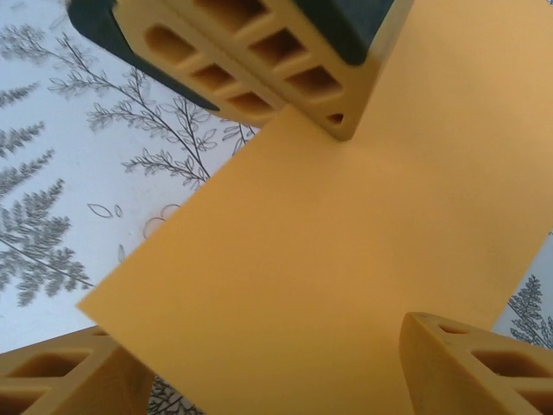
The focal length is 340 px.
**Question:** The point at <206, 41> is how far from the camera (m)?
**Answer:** 0.064 meters.

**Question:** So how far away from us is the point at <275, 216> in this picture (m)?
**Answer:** 0.085 meters.

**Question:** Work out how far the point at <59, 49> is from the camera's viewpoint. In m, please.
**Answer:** 0.138 meters.

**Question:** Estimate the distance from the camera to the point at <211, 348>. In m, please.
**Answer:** 0.073 meters.

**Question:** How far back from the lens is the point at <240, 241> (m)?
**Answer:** 0.081 meters.

